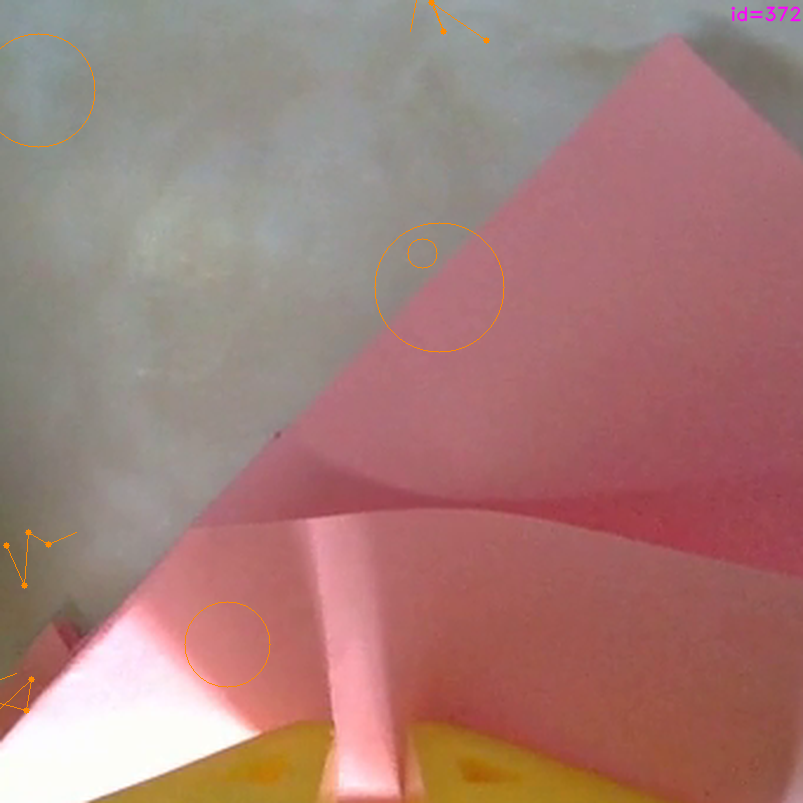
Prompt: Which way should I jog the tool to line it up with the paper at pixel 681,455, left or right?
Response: right

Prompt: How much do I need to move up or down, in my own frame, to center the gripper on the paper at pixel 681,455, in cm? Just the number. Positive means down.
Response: -3.6

